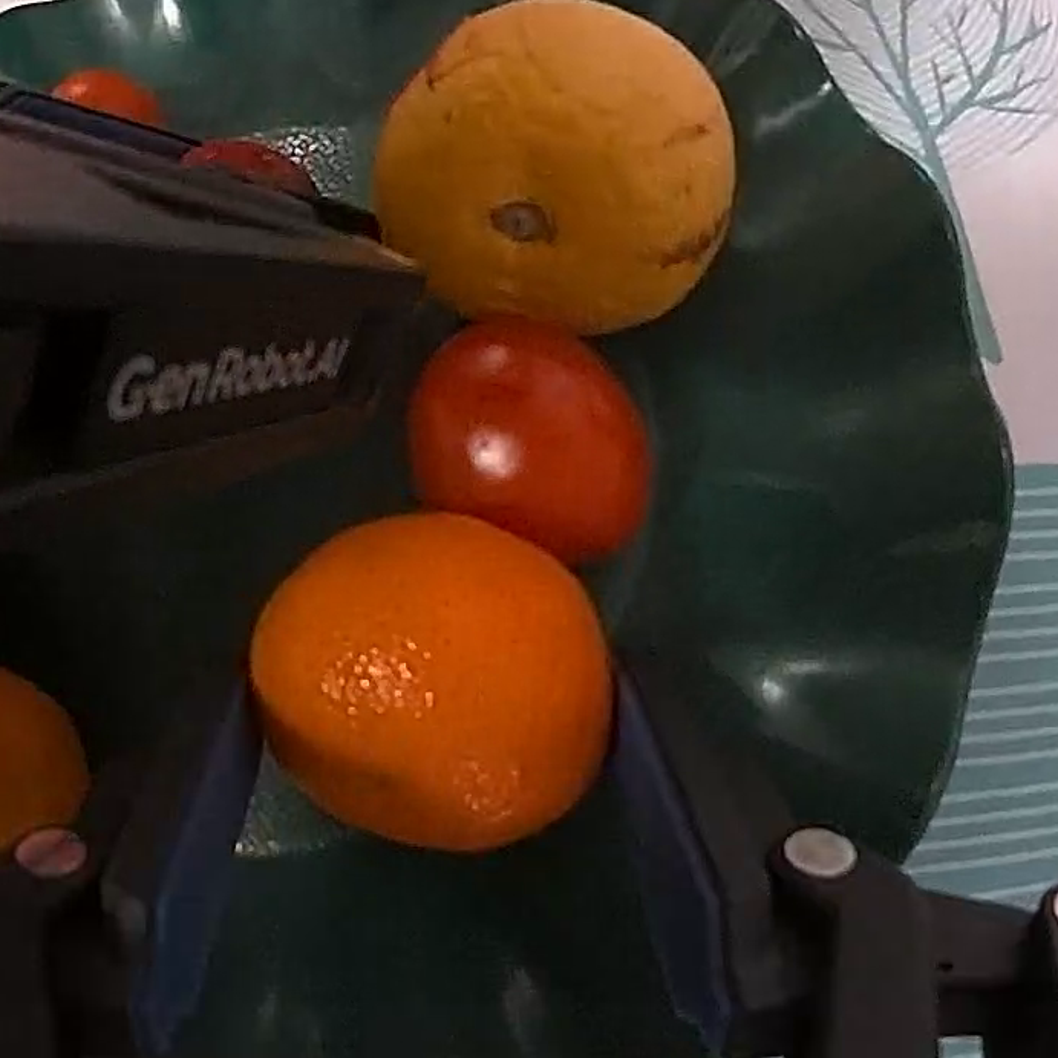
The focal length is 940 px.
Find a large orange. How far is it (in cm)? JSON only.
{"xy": [429, 663], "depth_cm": 9.9}
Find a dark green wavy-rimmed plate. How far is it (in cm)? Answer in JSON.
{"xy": [404, 1017], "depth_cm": 11.1}
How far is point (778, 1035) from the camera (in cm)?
6.2
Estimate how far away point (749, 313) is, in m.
0.143
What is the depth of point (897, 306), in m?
0.130
